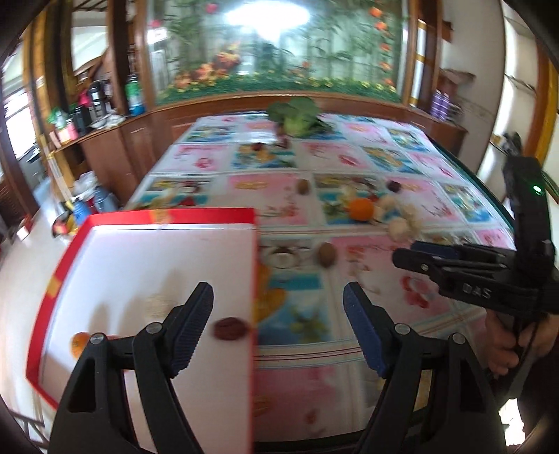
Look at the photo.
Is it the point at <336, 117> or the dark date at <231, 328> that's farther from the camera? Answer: The point at <336, 117>
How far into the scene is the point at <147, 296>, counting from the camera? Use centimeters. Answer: 17.8cm
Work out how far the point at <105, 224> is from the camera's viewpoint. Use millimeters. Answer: 238mm
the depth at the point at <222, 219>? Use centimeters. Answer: 24.3cm
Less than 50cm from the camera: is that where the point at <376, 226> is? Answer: Yes
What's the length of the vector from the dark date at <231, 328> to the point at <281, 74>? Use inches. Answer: 55.5in
